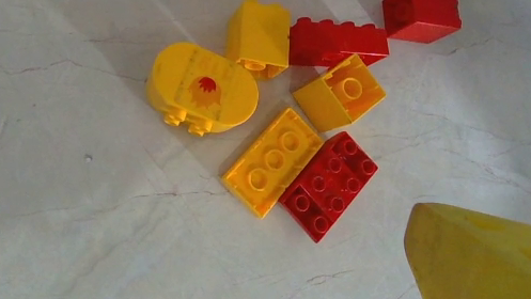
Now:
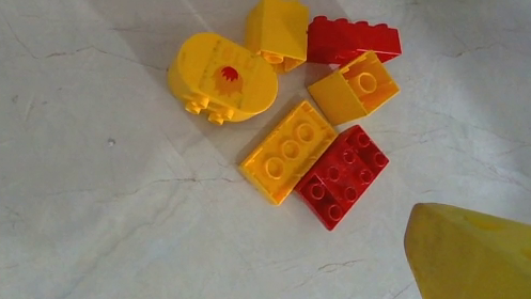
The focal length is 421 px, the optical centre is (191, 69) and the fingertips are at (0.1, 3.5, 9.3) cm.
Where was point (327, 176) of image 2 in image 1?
[312, 187]
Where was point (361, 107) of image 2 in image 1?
[346, 114]
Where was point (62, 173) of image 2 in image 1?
[38, 192]
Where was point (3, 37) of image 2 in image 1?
out of view
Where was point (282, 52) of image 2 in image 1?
[262, 60]
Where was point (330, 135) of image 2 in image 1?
[316, 142]
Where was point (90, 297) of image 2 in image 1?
out of view
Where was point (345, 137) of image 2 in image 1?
[331, 144]
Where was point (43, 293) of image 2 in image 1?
out of view
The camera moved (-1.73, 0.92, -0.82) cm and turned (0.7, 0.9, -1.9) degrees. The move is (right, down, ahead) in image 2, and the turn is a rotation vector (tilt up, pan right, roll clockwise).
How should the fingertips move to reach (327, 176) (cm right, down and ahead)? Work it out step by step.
Same point in image 1: (312, 187)
Lens distortion: small
Without the rotation = (312, 187) rotated by (-0.7, -0.9, 1.9) degrees = (301, 196)
Parallax in x = 301 - 327 = -26 px
Pixels from centre = 301 - 191 = 110 px
Depth = (focal length * move right - pixels from centre * move ahead) / parallax = (421 * (-1.73) - 110 * (-0.82)) / (-26) = (-728.33 - (-90.2)) / (-26) = -638.13 / (-26) = 24.5 cm
Right of the camera = (x - centre x) * depth / focal length = (327 - 191) * 24.5 / 421 = 7.9 cm
Down from the camera = (y - centre y) * depth / focal length = (176 - 69) * 24.5 / 421 = 6.2 cm
Offset = (right, down, depth) - fingertips = (7.9, 6.2, 24.5) - (0.1, 3.5, 9.3) = (7.8, 2.7, 15.2) cm
Between the fingers? no
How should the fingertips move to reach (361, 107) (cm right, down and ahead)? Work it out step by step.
Same point in image 1: (346, 114)
Lens distortion: small
Without the rotation = (346, 114) rotated by (-0.7, -0.9, 1.9) degrees = (337, 124)
Parallax in x = 337 - 361 = -24 px
Pixels from centre = 337 - 191 = 146 px
Depth = (focal length * move right - pixels from centre * move ahead) / parallax = (421 * (-1.73) - 146 * (-0.82)) / (-24) = (-728.33 - (-119.72)) / (-24) = -608.61 / (-24) = 25.4 cm
Right of the camera = (x - centre x) * depth / focal length = (361 - 191) * 25.4 / 421 = 10.3 cm
Down from the camera = (y - centre y) * depth / focal length = (107 - 69) * 25.4 / 421 = 2.3 cm
Offset = (right, down, depth) - fingertips = (10.3, 2.3, 25.4) - (0.1, 3.5, 9.3) = (10.2, -1.2, 16.1) cm
Between the fingers? no
